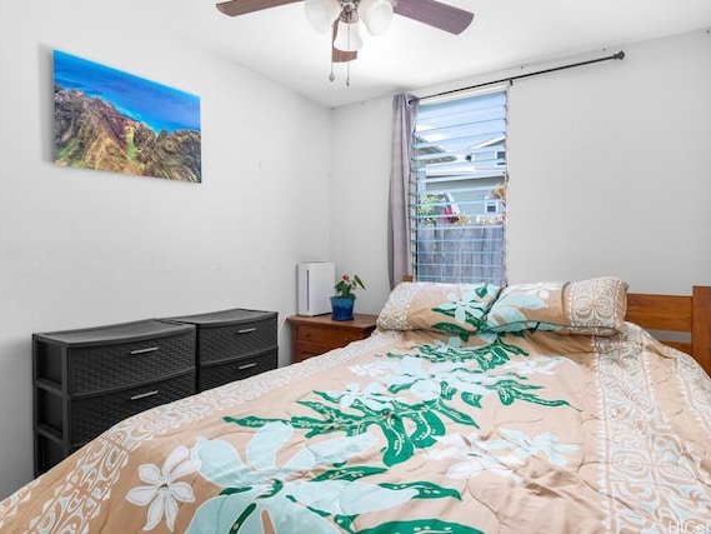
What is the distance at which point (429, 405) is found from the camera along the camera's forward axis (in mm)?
1401

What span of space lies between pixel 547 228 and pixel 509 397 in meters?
1.60

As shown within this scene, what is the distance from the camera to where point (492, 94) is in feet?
9.73

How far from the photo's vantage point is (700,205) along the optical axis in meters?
2.28

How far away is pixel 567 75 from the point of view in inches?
104

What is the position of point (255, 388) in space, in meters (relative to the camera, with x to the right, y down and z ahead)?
(-0.37, 0.45, 1.58)

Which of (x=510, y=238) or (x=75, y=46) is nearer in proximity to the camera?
(x=75, y=46)

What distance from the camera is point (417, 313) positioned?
2.43m

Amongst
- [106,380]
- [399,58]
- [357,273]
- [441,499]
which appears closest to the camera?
[441,499]

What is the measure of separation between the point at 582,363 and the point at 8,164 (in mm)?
2702

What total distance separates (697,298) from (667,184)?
714mm

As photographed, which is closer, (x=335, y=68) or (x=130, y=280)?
(x=130, y=280)

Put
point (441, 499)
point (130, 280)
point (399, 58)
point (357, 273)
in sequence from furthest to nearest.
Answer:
1. point (357, 273)
2. point (399, 58)
3. point (130, 280)
4. point (441, 499)

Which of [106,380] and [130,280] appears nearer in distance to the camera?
[106,380]

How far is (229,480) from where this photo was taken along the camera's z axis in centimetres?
94

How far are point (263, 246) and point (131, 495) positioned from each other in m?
2.16

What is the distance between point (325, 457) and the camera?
1035 millimetres

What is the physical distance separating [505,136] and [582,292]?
4.29 feet

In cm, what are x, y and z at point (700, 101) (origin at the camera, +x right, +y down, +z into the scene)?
(193, -92, 227)

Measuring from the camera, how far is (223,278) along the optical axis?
2.79 metres

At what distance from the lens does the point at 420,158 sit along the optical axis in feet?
10.6

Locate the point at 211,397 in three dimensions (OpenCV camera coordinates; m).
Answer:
(-0.50, 0.45, 1.48)

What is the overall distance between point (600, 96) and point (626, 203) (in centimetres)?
68
